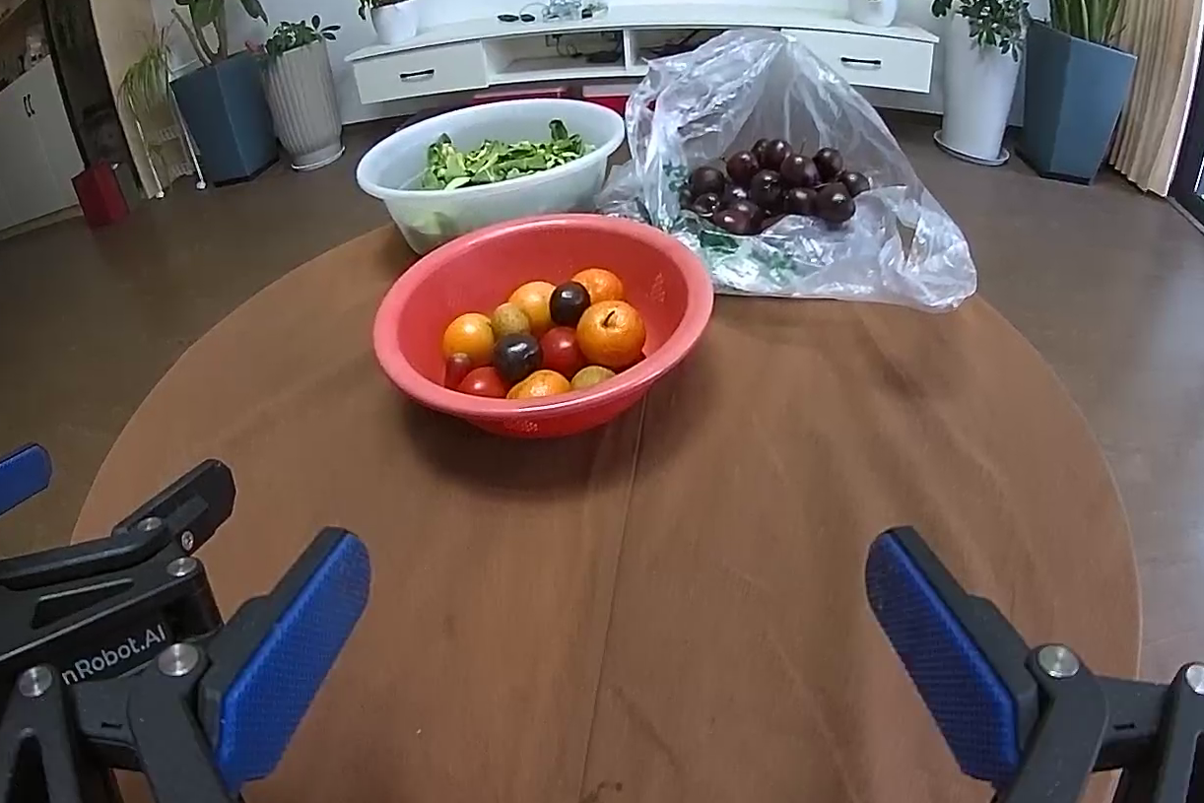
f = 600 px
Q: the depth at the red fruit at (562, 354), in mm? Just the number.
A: 351
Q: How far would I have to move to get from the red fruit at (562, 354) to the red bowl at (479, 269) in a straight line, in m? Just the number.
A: 0.099
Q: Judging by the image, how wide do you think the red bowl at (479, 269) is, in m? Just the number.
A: 0.187
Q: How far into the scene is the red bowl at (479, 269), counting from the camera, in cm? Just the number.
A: 40.2
